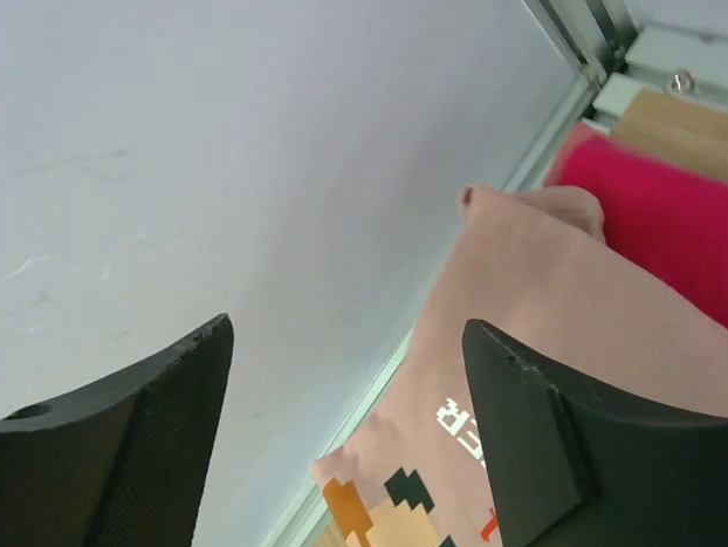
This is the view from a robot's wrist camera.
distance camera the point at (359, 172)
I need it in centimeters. 25.6
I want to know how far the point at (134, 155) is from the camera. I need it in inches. 7.4
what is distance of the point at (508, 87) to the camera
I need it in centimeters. 28.1
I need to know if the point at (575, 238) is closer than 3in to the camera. nope
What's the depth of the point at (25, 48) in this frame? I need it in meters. 0.151
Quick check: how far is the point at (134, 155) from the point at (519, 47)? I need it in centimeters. 21.9
